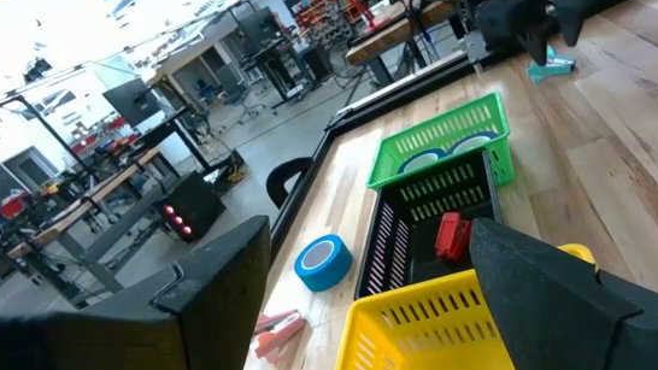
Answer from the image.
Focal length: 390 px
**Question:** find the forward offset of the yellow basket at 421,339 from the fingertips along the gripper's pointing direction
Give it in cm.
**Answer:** Roughly 12.1 cm

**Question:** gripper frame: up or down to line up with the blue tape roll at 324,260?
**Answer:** Down

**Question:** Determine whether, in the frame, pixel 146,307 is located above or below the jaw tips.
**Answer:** Below

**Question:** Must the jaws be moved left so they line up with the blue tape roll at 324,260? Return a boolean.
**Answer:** True

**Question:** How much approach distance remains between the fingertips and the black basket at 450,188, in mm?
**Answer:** Roughly 261 mm

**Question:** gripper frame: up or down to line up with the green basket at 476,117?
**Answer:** Down

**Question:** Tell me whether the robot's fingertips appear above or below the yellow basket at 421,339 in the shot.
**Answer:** Above

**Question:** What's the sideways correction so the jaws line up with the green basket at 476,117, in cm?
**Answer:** Right 14.9 cm

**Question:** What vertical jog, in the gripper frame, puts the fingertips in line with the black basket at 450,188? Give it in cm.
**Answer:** Down 8.9 cm

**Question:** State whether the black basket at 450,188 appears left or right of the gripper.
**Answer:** Right

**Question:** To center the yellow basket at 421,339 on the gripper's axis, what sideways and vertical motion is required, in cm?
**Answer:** Right 4.7 cm, down 14.6 cm

